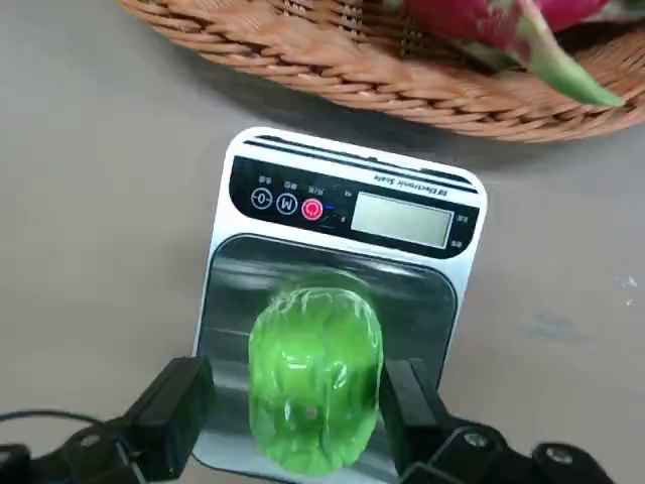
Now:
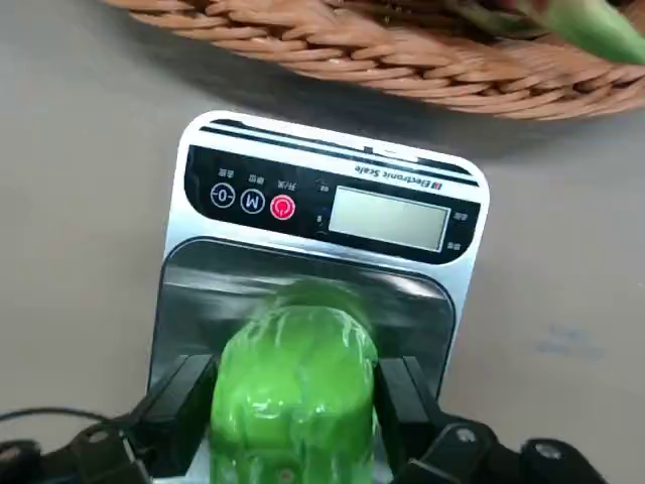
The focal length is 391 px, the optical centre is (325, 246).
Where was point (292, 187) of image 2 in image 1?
[321, 192]
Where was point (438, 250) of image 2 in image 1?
[443, 247]
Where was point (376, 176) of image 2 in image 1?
[391, 184]
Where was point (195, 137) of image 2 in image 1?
[239, 149]
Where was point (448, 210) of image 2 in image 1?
[452, 213]
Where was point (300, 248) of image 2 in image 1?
[326, 243]
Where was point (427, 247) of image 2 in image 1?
[434, 244]
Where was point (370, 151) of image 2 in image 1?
[387, 163]
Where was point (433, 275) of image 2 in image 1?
[439, 268]
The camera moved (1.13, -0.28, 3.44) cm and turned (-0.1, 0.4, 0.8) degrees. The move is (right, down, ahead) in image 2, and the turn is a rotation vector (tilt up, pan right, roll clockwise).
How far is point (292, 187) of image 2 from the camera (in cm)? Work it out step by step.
Same point in image 1: (321, 192)
Lens distortion: small
Corrected for the turn = (321, 192) rotated by (0.1, -0.4, -0.8) degrees = (318, 191)
Disparity in x = 318 − 292 = 26 px
Pixels from centre = 318 − 325 = -7 px
Depth = (focal length × move right − pixels from centre × move ahead) ÷ disparity = (391 × 1.13 − (-7) × 3.44) ÷ 26 = (441.83 − (-24.08)) ÷ 26 = 465.91 ÷ 26 = 17.9 cm
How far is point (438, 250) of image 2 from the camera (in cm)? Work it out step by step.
Same point in image 1: (443, 247)
Lens distortion: small
Corrected for the turn = (443, 247) rotated by (0.1, -0.4, -0.8) degrees = (440, 245)
Disparity in y = 245 − 250 = -5 px, too small to triangulate
Depth ≈ 18.5 cm
